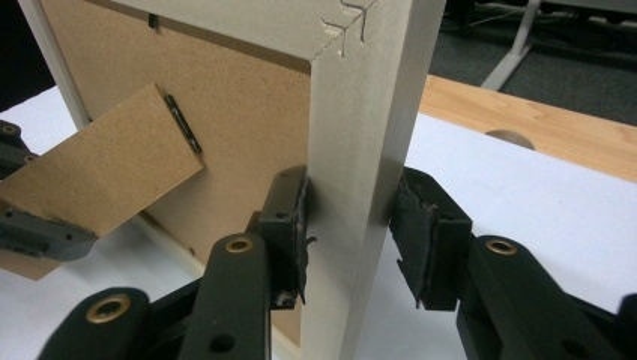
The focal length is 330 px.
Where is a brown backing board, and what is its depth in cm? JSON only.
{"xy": [104, 174], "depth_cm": 17.3}
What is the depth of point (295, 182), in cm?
9.0
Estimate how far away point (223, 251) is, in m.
0.066
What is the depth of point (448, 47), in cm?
158.9
